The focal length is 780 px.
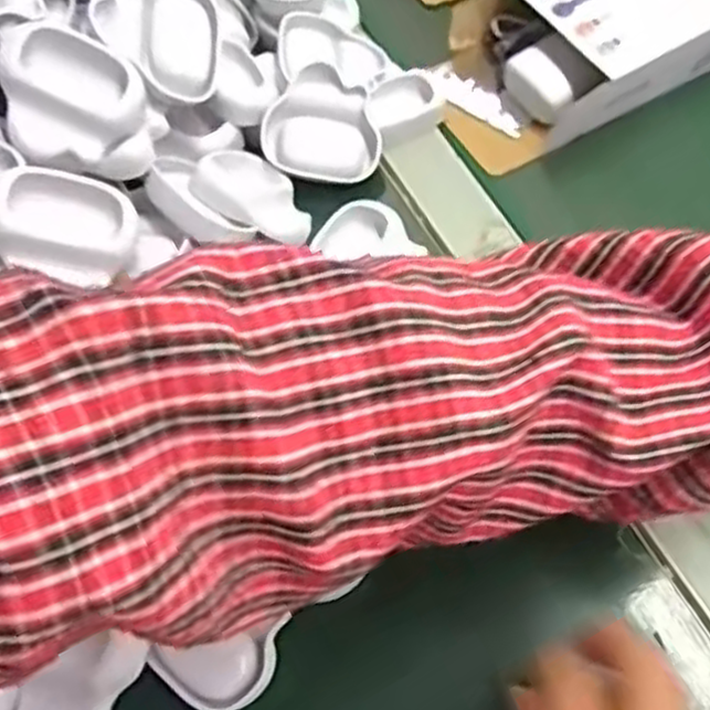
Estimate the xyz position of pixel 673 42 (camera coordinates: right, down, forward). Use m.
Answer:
(0.180, -0.176, 0.433)

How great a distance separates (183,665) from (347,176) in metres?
0.27

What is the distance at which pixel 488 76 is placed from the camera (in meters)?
0.51

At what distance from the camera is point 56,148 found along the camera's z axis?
0.41 meters

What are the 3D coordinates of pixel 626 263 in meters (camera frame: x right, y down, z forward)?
(0.098, -0.033, 0.275)

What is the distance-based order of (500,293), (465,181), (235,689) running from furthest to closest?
(465,181) → (235,689) → (500,293)

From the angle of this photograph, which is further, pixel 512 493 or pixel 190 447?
pixel 512 493

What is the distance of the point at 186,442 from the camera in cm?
19.7

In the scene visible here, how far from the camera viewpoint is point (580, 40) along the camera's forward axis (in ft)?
1.42

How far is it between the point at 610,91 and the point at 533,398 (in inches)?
10.82

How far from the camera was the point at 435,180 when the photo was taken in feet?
1.59

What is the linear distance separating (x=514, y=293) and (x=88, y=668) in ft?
0.75

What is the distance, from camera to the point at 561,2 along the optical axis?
449mm

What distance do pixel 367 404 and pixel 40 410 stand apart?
8.4cm

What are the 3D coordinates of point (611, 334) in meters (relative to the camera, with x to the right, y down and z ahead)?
(0.086, -0.007, 0.254)

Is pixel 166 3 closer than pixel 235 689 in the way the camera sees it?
No

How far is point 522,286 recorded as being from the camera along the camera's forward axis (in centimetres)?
25.4

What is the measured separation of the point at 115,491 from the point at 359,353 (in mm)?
75

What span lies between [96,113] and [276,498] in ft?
0.90

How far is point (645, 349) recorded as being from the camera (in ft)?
0.84

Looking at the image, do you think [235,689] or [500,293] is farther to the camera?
[235,689]

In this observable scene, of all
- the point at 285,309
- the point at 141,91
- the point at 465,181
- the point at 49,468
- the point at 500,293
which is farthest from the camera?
the point at 465,181

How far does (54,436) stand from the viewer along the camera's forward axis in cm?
17.0
